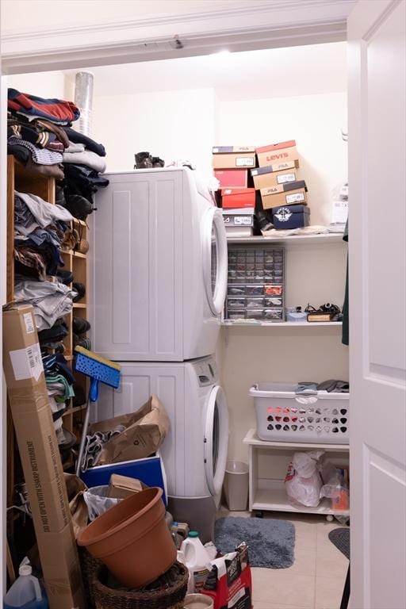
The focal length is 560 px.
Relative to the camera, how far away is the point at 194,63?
134 inches

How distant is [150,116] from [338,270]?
1.69 m

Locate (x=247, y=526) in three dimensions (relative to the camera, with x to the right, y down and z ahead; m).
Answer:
(0.27, 1.31, 3.33)

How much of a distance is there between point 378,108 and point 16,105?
146 centimetres

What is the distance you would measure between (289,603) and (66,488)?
1107mm

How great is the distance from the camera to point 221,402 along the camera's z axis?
132 inches

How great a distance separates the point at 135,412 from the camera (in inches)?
113

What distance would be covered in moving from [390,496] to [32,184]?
6.56 ft

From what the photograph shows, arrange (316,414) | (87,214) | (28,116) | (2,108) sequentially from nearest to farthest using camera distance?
(2,108) < (28,116) < (87,214) < (316,414)

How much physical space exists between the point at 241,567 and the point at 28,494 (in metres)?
0.88

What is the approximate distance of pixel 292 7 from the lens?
1.69 m

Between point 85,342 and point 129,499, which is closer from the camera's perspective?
point 129,499

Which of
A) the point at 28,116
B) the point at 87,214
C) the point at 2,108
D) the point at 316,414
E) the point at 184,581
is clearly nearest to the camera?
the point at 2,108

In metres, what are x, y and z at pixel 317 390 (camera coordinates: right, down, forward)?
(0.73, 0.55, 3.58)

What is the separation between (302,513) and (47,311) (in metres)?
2.19

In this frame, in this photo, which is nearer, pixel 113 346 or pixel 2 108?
pixel 2 108

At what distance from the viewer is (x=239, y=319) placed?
3.71 metres

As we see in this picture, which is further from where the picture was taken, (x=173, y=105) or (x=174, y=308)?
(x=173, y=105)

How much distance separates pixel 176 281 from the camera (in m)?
2.90

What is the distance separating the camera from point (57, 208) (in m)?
2.45

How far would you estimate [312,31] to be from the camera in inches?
67.9

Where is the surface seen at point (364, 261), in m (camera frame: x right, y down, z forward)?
(0.44, -0.12, 1.55)

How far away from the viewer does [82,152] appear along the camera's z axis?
9.07ft
